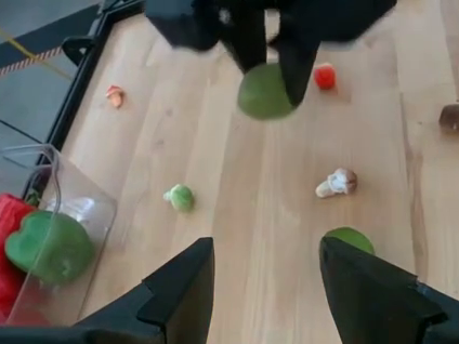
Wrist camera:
Of the green lime near (262,96) and the brown-capped toy mushroom near (457,117), the narrower object in reality is the brown-capped toy mushroom.
If the robot picked up the brown-capped toy mushroom near (457,117), it would carry it to the green lime near (262,96) by moving it to the left in the frame.
